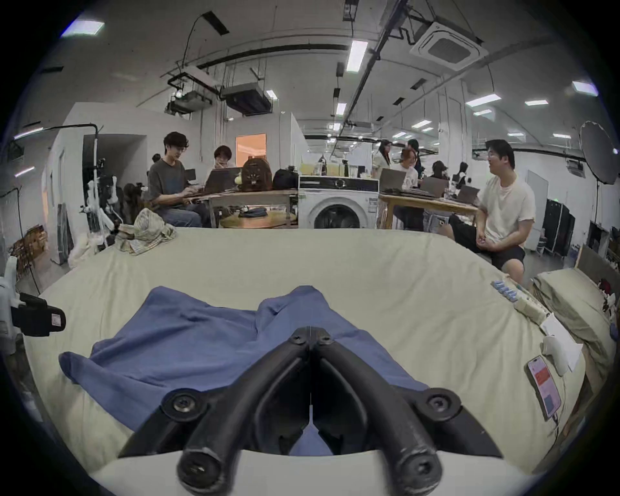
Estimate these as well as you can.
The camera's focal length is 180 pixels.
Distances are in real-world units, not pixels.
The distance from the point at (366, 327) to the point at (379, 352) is 6.7cm.
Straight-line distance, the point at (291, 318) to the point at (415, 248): 62.2cm.
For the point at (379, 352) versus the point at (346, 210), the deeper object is the point at (346, 210).
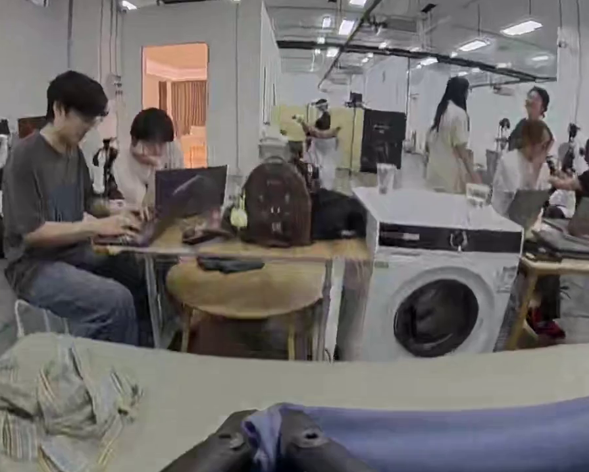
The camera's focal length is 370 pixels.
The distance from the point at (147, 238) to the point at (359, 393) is 85.0cm.
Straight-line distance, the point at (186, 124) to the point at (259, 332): 472.1cm.
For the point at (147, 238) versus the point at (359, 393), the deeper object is the point at (147, 238).
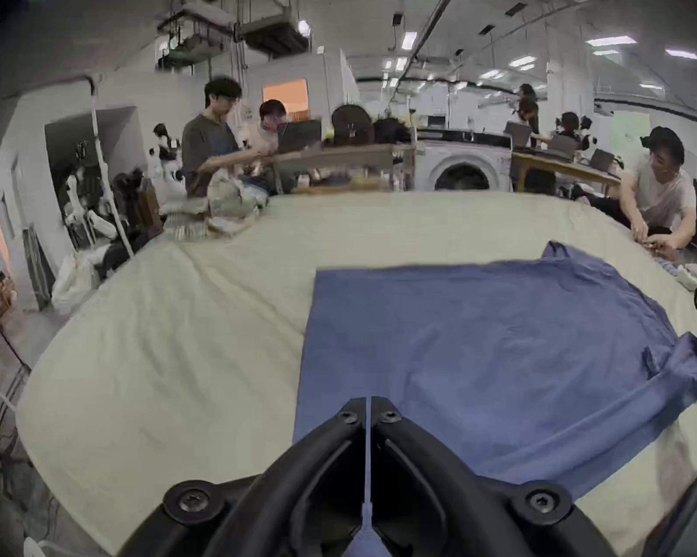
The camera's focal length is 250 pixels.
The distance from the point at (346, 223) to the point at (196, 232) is 45.8cm.
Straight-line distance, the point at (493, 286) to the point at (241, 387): 37.2cm.
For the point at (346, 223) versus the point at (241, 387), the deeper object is the point at (346, 223).
